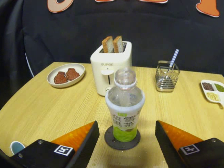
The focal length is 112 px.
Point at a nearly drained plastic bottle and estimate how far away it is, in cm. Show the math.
Position in the image: (124, 106)
Endpoints: (108, 109), (144, 101)
Size in pixels = sqrt((144 - 108)^2 + (109 - 101)^2) = 37 px
Actual size ≈ 4.9 cm
Distance from the camera = focal length * actual size / size in pixels = 112 * 4.9 / 37 = 14.8 cm
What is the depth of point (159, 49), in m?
0.540
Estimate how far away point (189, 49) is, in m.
0.500
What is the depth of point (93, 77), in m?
0.476
